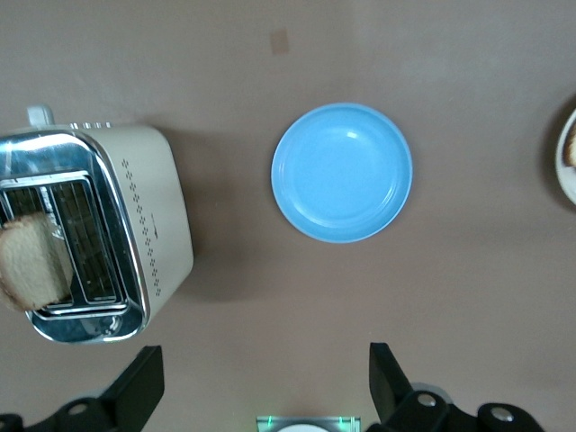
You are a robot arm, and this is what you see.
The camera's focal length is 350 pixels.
**the toaster relative to the jaws, all three axes please
Report lengths in centimetres. Roughly is fine.**
Looks like 18 cm left, 9 cm up and 20 cm forward.

**is the blue plate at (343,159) on the gripper's right side**
Yes.

**In the wrist cam view, is the blue plate up or down from where the gripper points, and by how much (centimetres)? Roughly is fine.**
Just 12 cm up.

**The toast slice at (37,272) on the left side of the tool?**
Yes.

**How far ahead of your fingertips is the toast slice at (37,272), counting only the way the gripper faces (centimetres)? Roughly is fine.**
Still 21 cm.

**How far does the hand need to go straight ahead to be even with the blue plate (centimetres)? Roughly is fine.**
Close to 35 cm.

